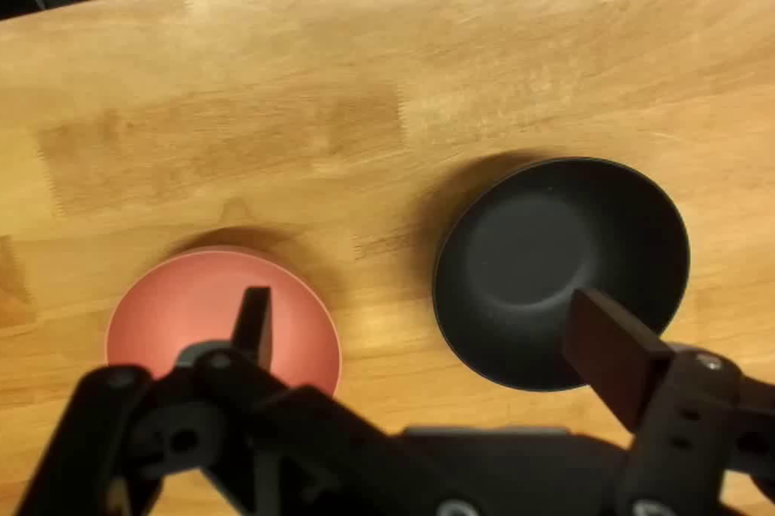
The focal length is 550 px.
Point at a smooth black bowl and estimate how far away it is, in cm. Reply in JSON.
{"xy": [547, 260], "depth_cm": 43.2}
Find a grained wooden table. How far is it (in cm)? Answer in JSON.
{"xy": [283, 127], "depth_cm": 40.9}
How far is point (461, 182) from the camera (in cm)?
42.1
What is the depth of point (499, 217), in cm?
42.1
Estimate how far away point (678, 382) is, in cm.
10.2
